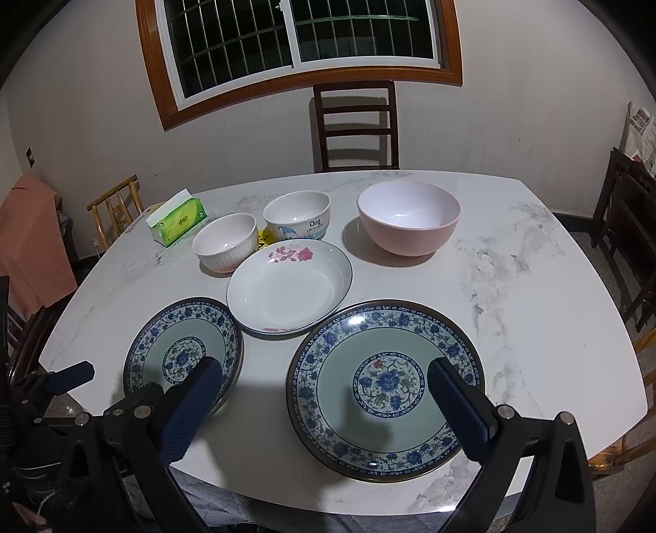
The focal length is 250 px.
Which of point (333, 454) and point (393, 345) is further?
point (393, 345)

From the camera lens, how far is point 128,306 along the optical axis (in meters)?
0.387

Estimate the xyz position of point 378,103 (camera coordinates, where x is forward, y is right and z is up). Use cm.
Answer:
(91.8, 24.8, 82.4)

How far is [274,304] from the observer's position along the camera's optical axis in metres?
0.339

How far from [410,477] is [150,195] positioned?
5.905 feet

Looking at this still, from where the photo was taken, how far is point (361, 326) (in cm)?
28.3

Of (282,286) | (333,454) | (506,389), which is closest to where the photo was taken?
(333,454)

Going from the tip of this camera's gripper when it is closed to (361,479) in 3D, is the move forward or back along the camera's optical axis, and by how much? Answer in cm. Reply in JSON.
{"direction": "forward", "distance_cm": 3.0}

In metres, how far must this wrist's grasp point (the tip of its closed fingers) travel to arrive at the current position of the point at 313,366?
0.136

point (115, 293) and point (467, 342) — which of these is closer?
point (467, 342)

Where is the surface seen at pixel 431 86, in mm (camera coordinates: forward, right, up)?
(816, 494, 910)

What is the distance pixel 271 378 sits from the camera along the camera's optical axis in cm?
26.5

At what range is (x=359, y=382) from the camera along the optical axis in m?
0.242

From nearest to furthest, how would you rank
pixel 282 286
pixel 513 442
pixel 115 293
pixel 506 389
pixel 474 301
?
pixel 513 442 < pixel 506 389 < pixel 474 301 < pixel 282 286 < pixel 115 293

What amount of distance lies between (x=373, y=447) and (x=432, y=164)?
128.4 centimetres

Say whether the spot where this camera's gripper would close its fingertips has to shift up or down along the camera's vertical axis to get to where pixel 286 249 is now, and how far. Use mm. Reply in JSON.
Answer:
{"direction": "up", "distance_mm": 90}

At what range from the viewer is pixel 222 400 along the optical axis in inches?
9.15

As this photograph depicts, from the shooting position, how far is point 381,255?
381mm

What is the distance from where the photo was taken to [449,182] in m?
0.544

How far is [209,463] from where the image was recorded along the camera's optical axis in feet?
0.641

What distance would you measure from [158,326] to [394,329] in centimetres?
33.5

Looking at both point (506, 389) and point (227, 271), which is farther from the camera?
point (227, 271)

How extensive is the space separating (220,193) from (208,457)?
27.14 inches

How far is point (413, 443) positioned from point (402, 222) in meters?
0.343

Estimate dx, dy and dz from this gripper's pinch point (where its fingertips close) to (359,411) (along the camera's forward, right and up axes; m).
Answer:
(0.092, 0.033, -0.087)

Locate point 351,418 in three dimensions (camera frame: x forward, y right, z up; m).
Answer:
(0.216, 0.026, -0.129)
